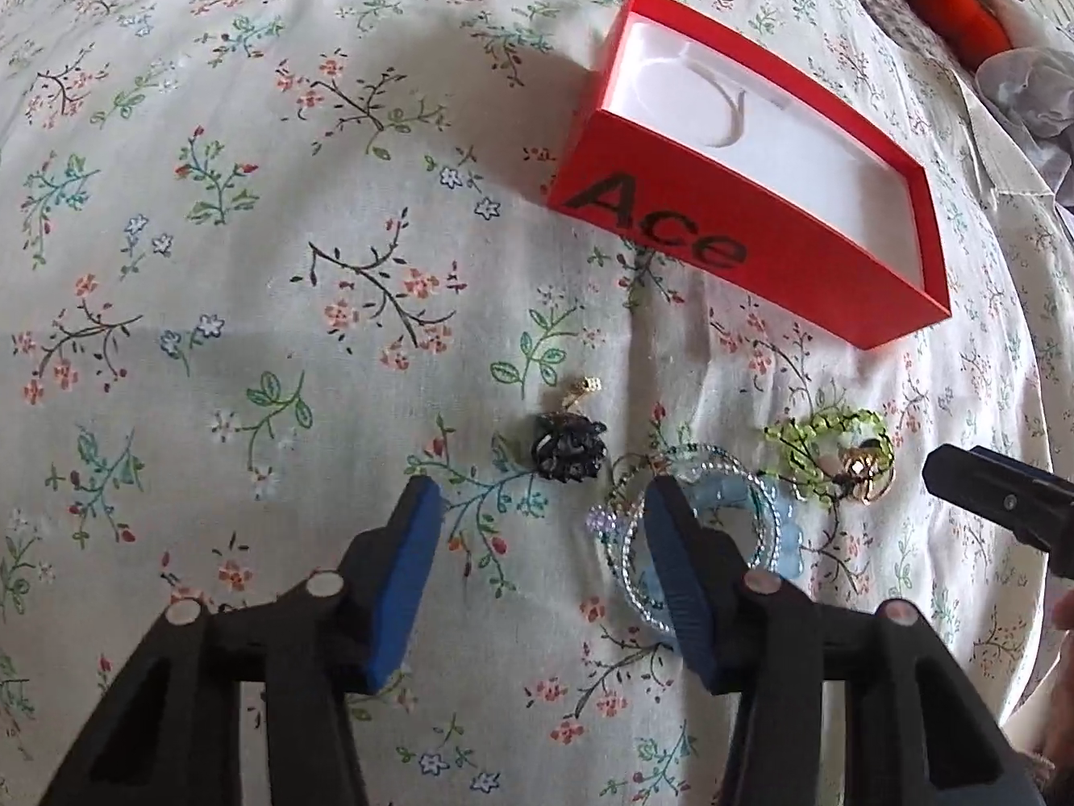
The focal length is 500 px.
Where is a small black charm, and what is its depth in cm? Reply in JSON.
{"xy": [567, 448], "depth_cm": 14.9}
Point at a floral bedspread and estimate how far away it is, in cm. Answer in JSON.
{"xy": [244, 265], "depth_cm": 13.9}
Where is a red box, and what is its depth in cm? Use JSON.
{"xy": [630, 178], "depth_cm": 15.7}
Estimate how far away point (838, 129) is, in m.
0.191
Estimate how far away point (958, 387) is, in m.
0.238
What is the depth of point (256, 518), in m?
0.126
